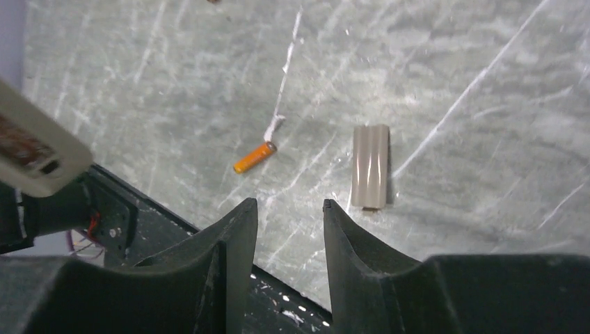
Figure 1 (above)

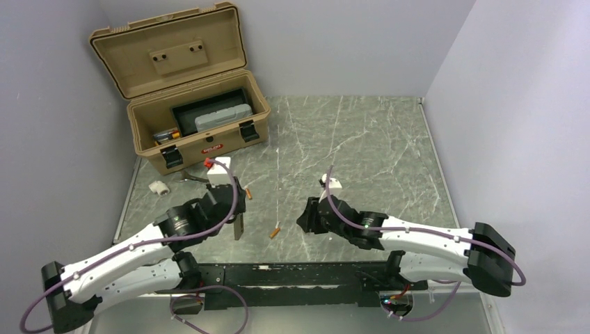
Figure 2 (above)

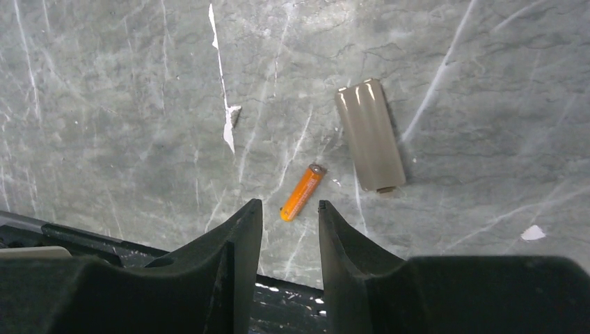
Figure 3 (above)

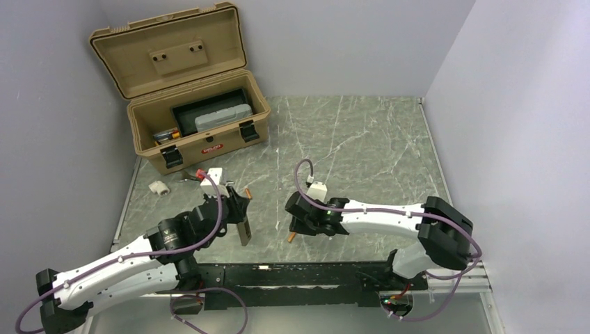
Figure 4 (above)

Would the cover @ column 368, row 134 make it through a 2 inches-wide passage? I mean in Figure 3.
Yes.
